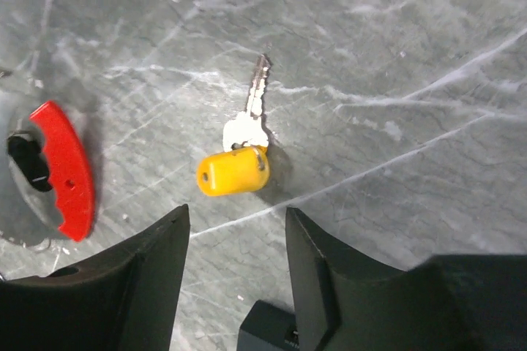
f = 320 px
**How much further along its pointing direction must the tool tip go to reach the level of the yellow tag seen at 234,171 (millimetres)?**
18 mm.

